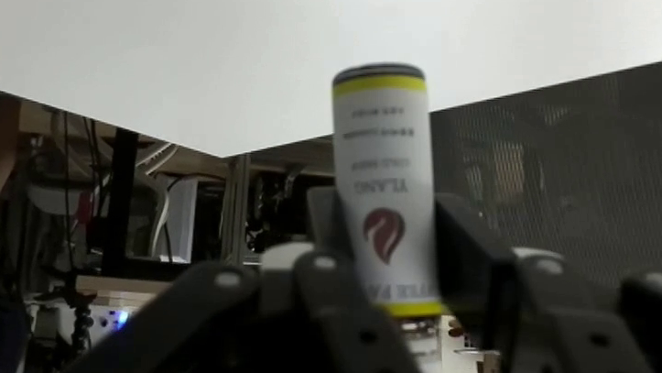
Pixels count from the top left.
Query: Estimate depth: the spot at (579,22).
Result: 31.0 cm
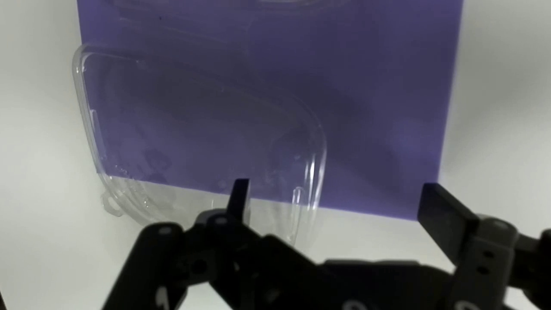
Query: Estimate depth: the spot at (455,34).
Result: 15.8 cm
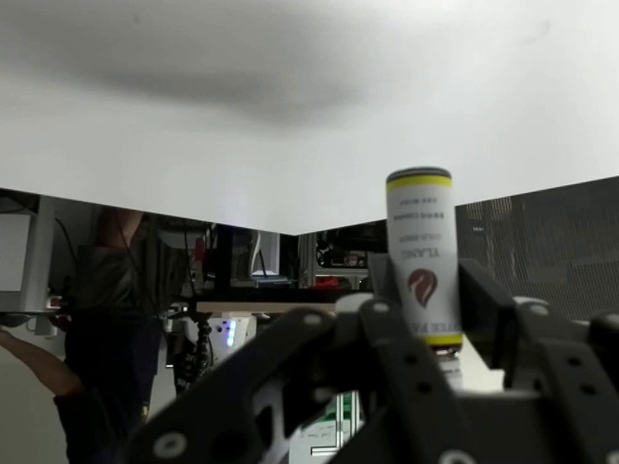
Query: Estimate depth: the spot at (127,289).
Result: 183.6 cm
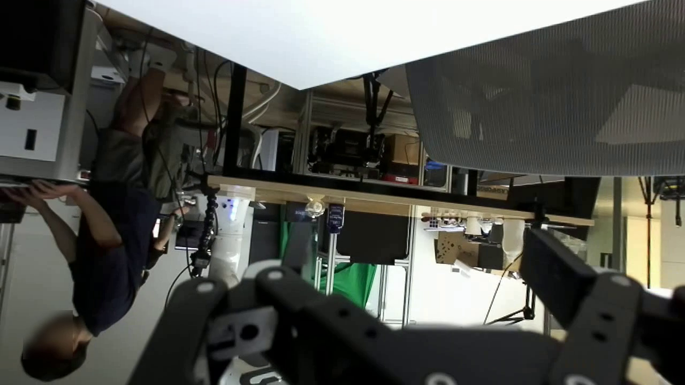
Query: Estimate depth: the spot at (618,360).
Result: 7.6 cm
